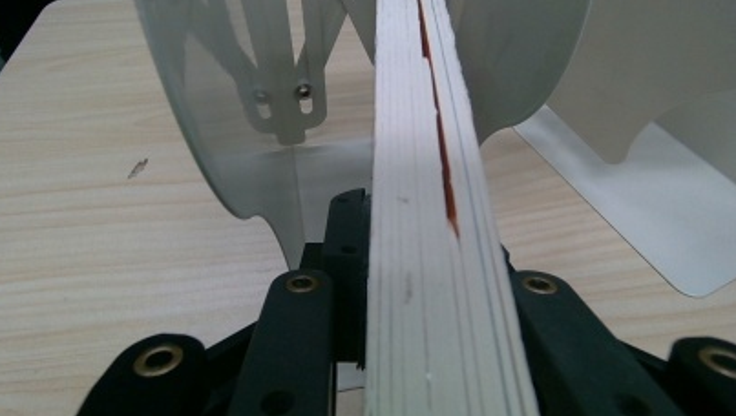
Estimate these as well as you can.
I want to know how far point <72, 334> is from point <640, 332>. (in millimeters) Tell me briefly.
roughly 243 mm
From the camera, how far is point <79, 132>? (in millimeters) Tell me briefly.
About 236 mm.
Distance of point <121, 332> from camera < 90 mm?
No.
How far is point <121, 332> from point <227, 216>? (in millimeters) Tell me briefly.
70 mm or so.
Distance of point <687, 323> from the lens? (in millimeters) Tell me briefly.
Maybe 176 mm.
Judge whether point <72, 334> lies more than 100 mm away from the camera.
Yes.
From where the camera is, is point <123, 331> the more distant one compared to point <227, 216>?
No.
How far away does point <640, 332> sit from the point where this was shot? (in millimeters) Tell me briefly.
Somewhere near 172 mm.
